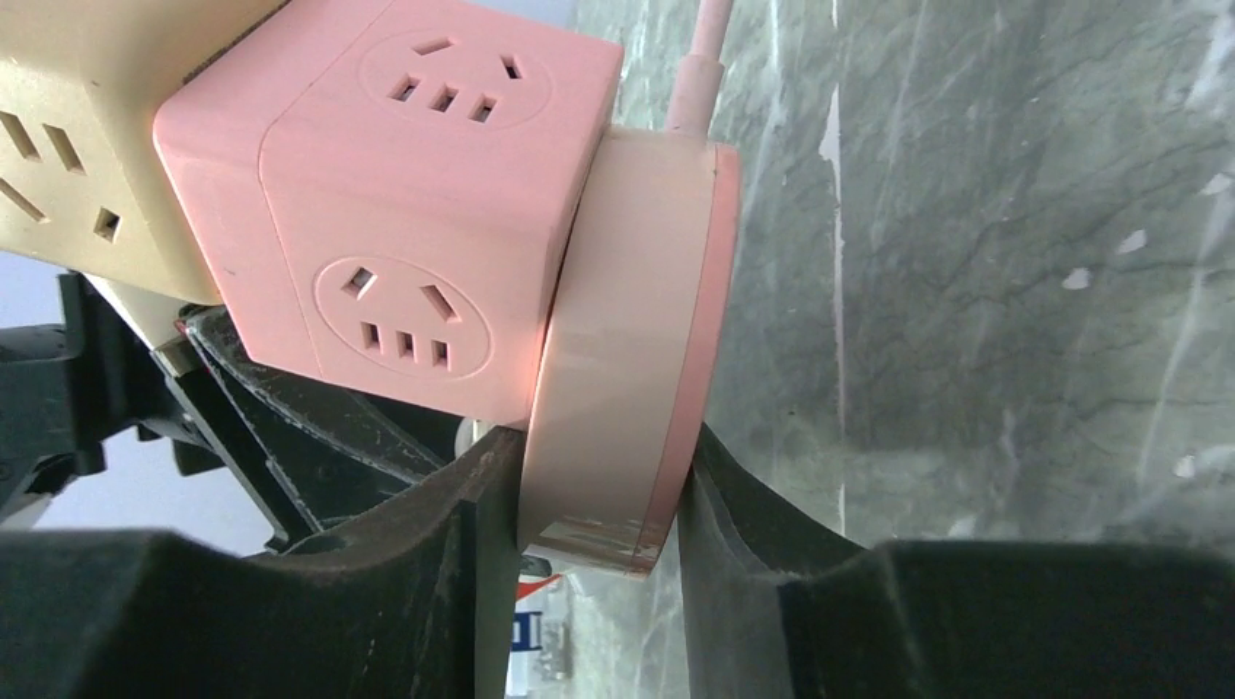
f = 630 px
Q1. If the pink round disc and the pink cube at 393,190 are sorted by x with reverse=True, which ends up last, the pink round disc or the pink cube at 393,190? Format: JSON
A1. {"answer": "the pink cube"}

Q2. Which side of centre, left or right, is the only one the pink cube at 393,190 is absent from? Format: JSON
A2. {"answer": "right"}

Q3. Viewing this photo on a small screen that starts at the top and scrolls down, which of the pink round disc or the pink cube at 393,190 comes into view first? Format: JSON
A3. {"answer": "the pink cube"}

